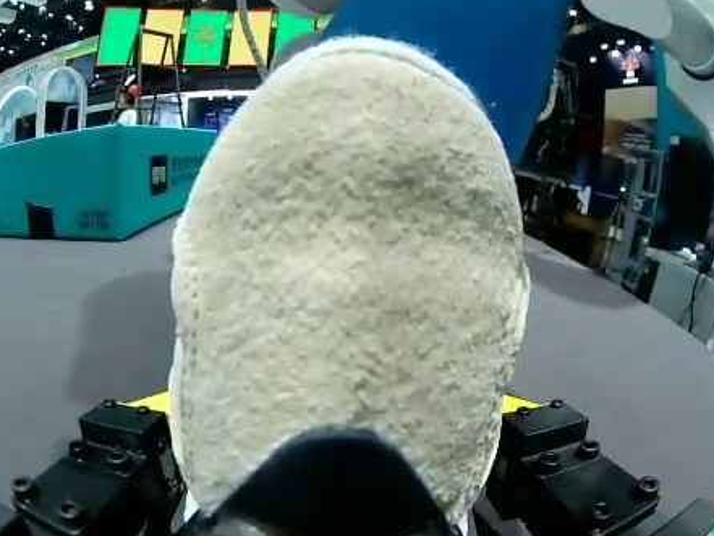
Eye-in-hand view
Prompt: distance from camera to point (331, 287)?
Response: 0.047 meters

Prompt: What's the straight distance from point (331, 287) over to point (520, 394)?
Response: 0.154 meters

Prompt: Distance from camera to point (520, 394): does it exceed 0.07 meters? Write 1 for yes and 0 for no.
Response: 1

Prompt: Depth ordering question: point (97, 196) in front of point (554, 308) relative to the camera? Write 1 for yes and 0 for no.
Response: 0

